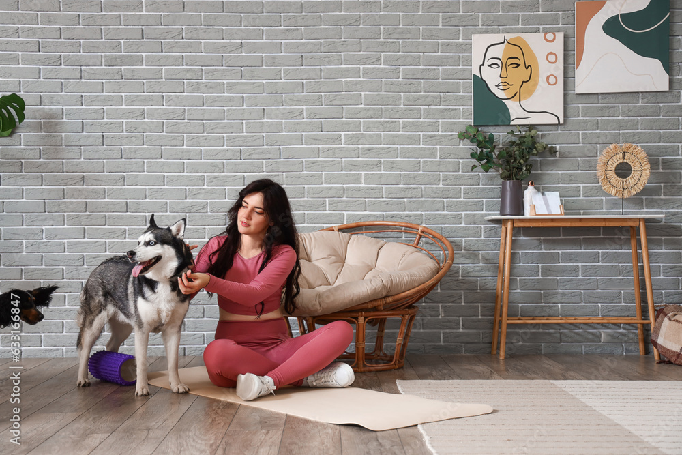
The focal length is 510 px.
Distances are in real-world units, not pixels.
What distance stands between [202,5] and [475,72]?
1707 mm

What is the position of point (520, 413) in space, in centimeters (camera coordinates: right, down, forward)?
(62, 64, 177)

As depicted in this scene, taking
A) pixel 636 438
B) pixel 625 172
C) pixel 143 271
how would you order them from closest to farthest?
pixel 636 438, pixel 143 271, pixel 625 172

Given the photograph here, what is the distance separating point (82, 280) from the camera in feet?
10.1

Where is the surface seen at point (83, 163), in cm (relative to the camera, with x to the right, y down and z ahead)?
(-155, -39, 310)

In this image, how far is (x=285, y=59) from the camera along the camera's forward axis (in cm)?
313

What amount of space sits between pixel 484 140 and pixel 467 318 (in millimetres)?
1067

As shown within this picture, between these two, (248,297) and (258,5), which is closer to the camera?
(248,297)

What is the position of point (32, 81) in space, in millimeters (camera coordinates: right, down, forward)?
(-1855, -877, 3096)

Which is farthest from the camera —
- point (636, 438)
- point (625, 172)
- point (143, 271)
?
point (625, 172)

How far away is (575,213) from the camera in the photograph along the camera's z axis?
315 centimetres

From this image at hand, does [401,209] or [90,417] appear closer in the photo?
[90,417]

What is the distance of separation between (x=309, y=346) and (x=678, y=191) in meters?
2.52

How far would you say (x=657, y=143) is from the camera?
314 cm

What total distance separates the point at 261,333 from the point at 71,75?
82.4 inches

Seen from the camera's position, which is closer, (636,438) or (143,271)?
(636,438)

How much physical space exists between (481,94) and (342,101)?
85 centimetres

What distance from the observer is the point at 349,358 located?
278cm

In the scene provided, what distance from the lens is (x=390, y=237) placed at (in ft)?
10.3

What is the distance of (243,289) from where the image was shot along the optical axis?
6.58ft

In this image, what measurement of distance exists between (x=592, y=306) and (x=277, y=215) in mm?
2082

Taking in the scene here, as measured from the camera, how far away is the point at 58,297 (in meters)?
3.06

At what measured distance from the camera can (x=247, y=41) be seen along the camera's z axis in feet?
10.2
